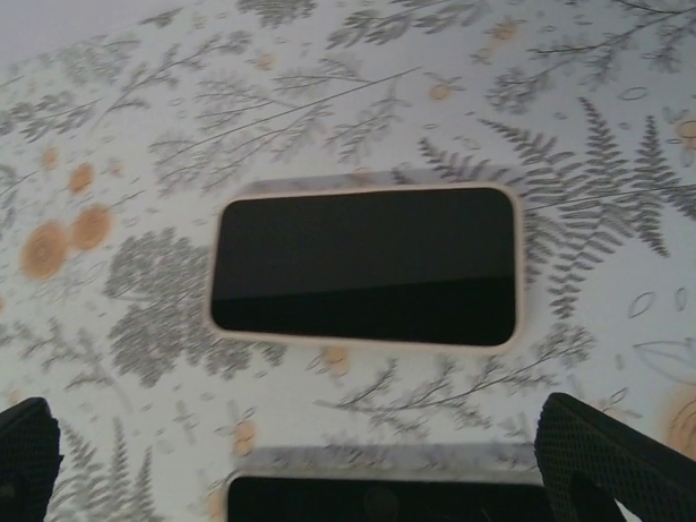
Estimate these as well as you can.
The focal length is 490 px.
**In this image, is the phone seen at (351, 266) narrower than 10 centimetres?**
Yep.

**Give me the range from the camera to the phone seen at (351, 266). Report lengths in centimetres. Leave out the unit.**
22.9

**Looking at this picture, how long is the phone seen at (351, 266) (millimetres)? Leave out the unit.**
147

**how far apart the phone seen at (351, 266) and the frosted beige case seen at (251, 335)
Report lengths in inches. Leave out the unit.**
2.4

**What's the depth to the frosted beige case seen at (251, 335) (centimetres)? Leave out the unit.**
24.0

